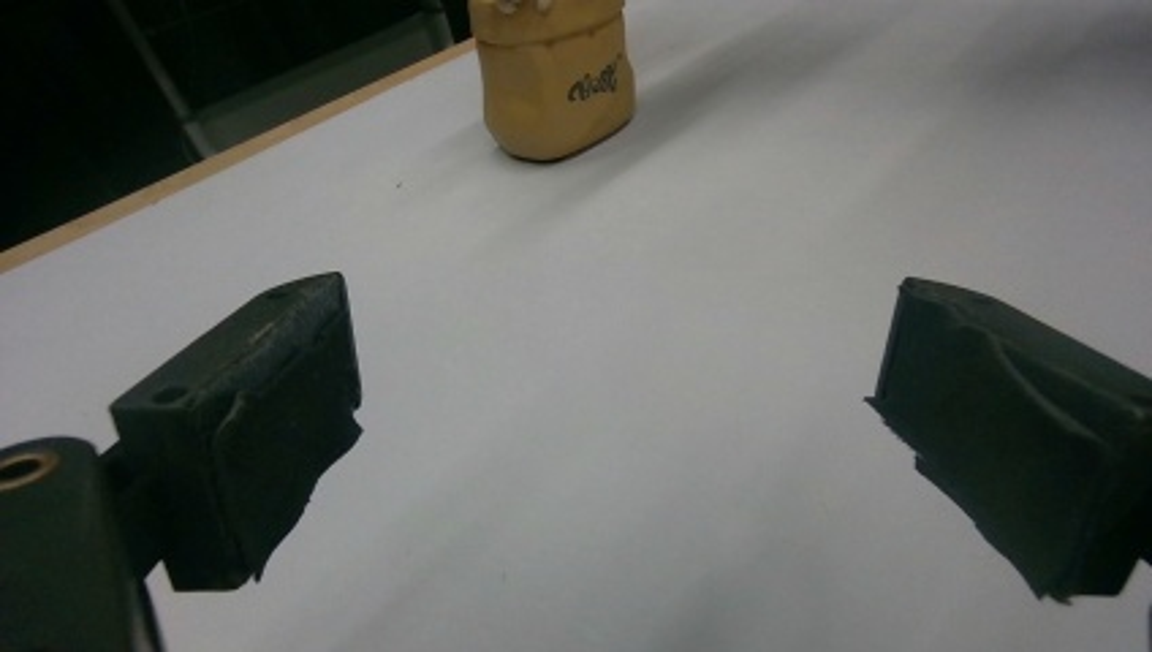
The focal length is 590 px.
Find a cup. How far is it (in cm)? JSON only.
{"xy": [552, 74], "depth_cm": 28.3}
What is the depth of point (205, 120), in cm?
147.4
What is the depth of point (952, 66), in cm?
31.8
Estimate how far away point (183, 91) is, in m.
1.413
